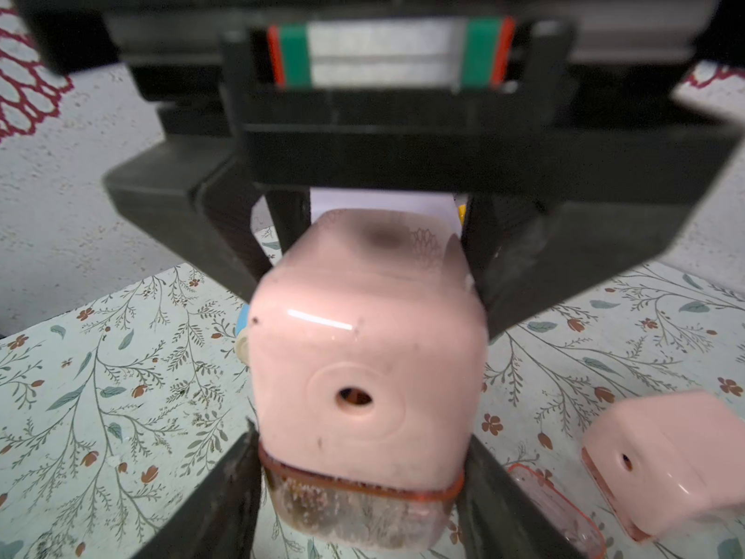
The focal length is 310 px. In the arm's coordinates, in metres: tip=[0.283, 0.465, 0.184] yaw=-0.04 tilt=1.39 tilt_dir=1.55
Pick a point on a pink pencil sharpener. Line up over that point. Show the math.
Pink pencil sharpener: at (682, 466)
Spot straight below the gripper: (359, 452)
Gap right in the image ≈ 0.160 m
Gap up in the image ≈ 0.029 m, ignoring height (the point only appears below the landing spot because of the viewpoint)
Image right, in the arm's axes = (cos(yaw), sin(yaw)) = (cos(-0.04), sin(-0.04)) = (0.999, -0.040)
Image up, in the arm's axes = (-sin(yaw), cos(yaw)) = (0.040, 0.999)
Move = gap right × image right + gap up × image up = 0.160 × (0.999, -0.040) + 0.029 × (0.040, 0.999) = (0.161, 0.023) m
Target = tip + move = (0.283, 0.465) + (0.161, 0.023) = (0.444, 0.488) m
Distance to move = √(0.161² + 0.023²) = 0.163 m
Already lined up (within 0.02 m)? 0.163 ≥ 0.02, so no
